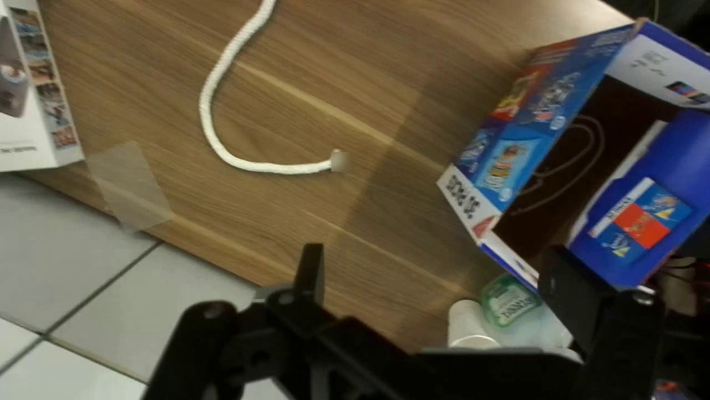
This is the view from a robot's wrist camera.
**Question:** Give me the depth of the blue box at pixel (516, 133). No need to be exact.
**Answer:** 17 inches

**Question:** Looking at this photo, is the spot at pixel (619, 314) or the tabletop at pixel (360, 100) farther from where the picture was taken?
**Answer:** the tabletop at pixel (360, 100)

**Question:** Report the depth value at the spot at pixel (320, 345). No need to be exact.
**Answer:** 4 inches

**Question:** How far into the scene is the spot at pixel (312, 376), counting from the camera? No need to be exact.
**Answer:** 4 inches

